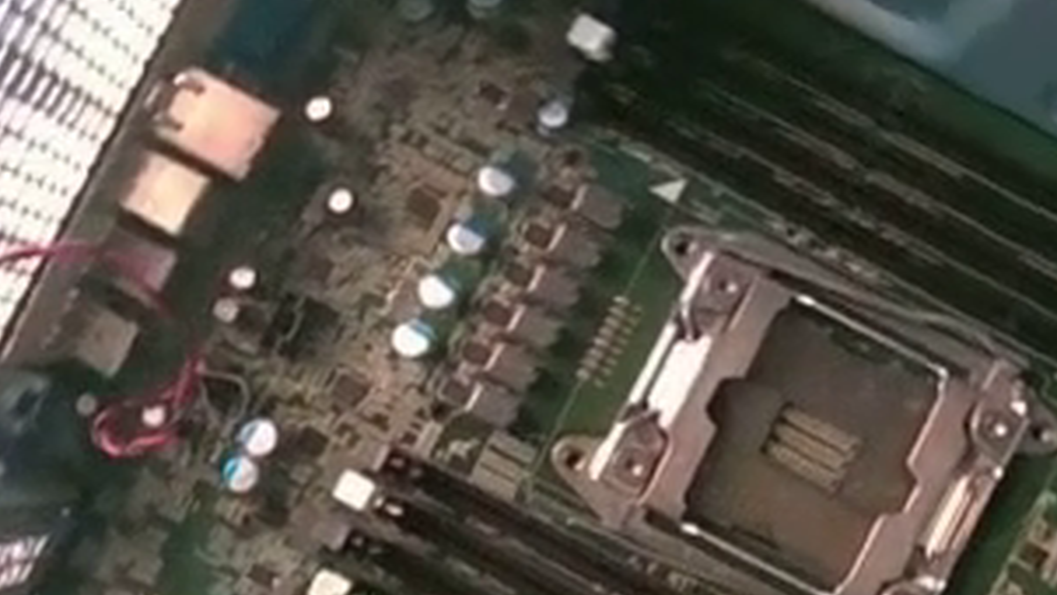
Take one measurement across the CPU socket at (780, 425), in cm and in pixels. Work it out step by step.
Actual size ≈ 8.5 cm
Endpoints: (650, 360), (979, 524)
Size in the image = √((979 - 650)² + (524 - 360)²) = 368 px
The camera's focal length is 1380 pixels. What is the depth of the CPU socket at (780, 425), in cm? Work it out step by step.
Distance = focal length × actual size / size in the image = 1380 × 8.5 / 368 = 31.9 cm
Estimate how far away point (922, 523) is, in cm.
31.7
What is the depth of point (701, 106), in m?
0.323
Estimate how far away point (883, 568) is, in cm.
31.5
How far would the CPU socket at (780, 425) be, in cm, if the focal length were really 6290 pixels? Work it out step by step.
Distance = focal length × actual size / size in the image = 6290 × 8.5 / 368 = 145.3 cm
